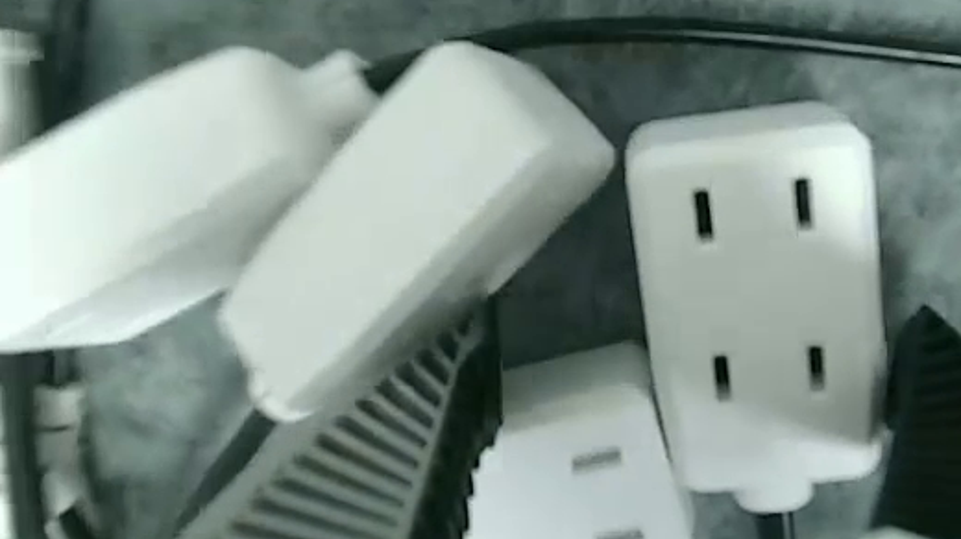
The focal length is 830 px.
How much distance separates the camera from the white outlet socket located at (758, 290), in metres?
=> 0.11 m or so.
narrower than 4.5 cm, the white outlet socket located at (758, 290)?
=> Yes.
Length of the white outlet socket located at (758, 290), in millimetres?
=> Around 56 mm long.
